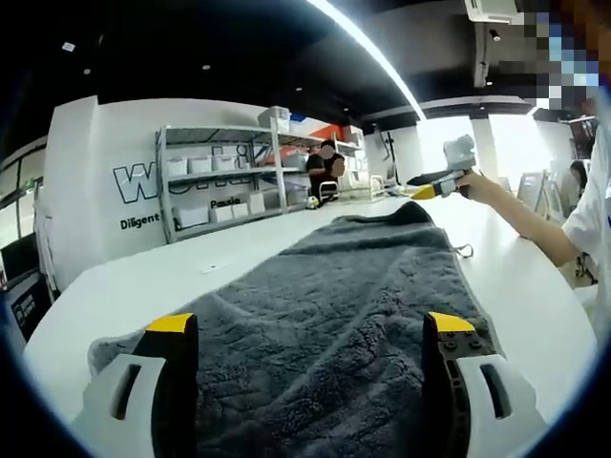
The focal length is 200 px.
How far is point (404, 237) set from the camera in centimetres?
34.3

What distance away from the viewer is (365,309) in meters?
0.170

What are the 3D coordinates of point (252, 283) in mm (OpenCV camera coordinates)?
(-81, 80, 276)

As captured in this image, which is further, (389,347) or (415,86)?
(415,86)

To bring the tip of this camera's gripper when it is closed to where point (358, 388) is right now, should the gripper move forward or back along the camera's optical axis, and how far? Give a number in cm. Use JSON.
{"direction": "back", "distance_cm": 3.4}

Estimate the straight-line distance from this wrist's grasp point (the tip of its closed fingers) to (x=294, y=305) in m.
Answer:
0.088

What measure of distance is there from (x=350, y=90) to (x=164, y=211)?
4.023 metres

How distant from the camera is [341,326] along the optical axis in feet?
0.518

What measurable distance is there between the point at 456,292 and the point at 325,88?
4178 mm

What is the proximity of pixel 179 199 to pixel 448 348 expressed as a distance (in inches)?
109.88

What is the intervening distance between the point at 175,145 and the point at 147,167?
0.478 m

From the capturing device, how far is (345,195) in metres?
1.448

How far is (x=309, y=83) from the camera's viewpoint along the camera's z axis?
117.79 inches

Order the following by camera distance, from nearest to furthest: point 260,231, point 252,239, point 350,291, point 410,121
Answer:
point 350,291
point 252,239
point 260,231
point 410,121

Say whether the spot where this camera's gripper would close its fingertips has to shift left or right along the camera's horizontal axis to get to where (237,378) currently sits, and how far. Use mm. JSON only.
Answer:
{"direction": "left", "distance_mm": 48}

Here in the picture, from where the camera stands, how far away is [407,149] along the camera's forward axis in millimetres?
5684

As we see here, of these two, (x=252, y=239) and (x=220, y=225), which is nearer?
(x=252, y=239)

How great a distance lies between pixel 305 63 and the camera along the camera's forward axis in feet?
7.652

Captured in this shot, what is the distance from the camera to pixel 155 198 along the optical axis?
195.5 centimetres

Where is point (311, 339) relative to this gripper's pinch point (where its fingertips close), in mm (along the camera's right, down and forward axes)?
(5, 40, 23)

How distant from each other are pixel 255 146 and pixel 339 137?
2.836m

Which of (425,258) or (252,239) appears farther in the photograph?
(252,239)

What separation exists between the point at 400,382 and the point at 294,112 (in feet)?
14.960

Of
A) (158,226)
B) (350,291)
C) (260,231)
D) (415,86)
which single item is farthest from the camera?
(415,86)

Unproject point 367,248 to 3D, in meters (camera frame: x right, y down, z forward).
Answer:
(0.105, 0.036, 0.354)

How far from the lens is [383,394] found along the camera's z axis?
8.2 cm

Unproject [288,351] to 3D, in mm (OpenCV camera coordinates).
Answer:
(-15, 95, 134)
